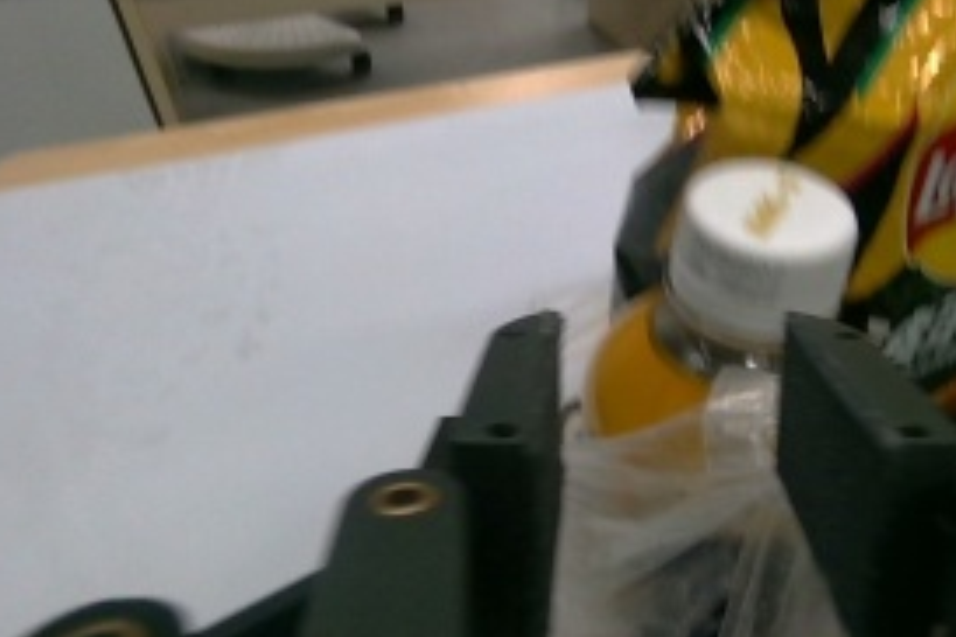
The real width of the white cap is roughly 3 cm.
